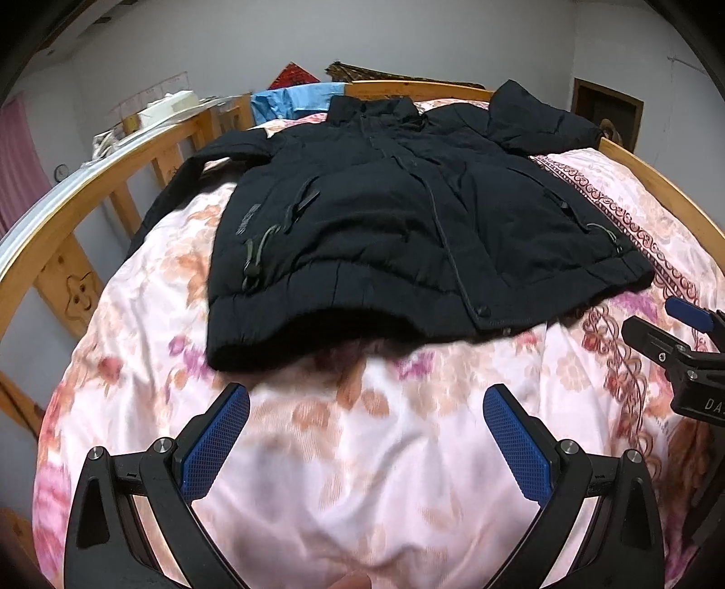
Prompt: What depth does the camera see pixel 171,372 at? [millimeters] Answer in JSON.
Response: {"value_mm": 171}

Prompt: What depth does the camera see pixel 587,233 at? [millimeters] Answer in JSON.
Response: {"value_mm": 227}

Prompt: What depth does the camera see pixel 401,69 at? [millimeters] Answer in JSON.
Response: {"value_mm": 1740}

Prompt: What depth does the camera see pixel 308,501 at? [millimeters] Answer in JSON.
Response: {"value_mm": 114}

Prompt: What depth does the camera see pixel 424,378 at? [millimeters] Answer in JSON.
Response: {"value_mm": 165}

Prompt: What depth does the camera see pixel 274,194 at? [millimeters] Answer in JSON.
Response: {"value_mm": 266}

